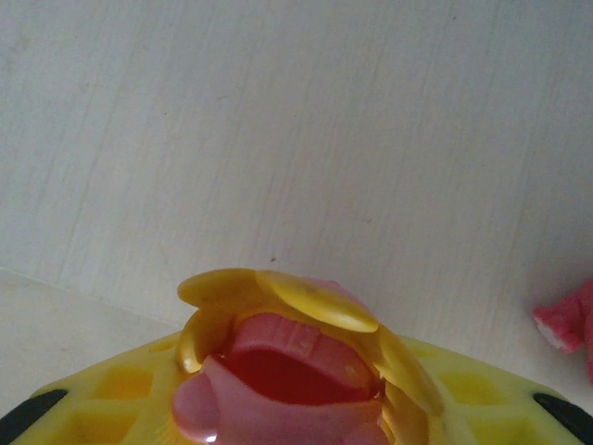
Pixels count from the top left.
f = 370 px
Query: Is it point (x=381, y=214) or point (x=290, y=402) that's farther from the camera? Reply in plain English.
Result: Point (x=381, y=214).
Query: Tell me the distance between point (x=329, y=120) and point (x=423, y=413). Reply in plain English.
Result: They're about 9.4 centimeters apart.
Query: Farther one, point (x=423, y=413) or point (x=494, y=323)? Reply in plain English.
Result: Point (x=494, y=323) is farther.
